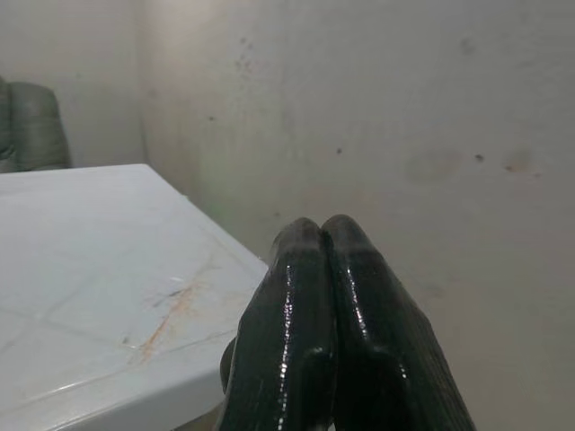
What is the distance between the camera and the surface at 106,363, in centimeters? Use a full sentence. The surface at 106,363 appears at a camera distance of 29.4 cm.
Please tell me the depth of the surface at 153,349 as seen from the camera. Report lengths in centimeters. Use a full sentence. Seen from the camera, the surface at 153,349 lies at a depth of 30.9 cm.
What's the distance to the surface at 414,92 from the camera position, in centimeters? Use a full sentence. The estimated depth of the surface at 414,92 from the camera is 47.7 cm.
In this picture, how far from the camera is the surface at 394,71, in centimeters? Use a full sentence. In camera coordinates, the surface at 394,71 has a depth of 49.9 cm.
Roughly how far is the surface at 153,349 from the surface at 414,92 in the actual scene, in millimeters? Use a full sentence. Measured point to point, the surface at 153,349 and the surface at 414,92 are 426 mm apart.
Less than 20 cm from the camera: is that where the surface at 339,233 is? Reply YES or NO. YES
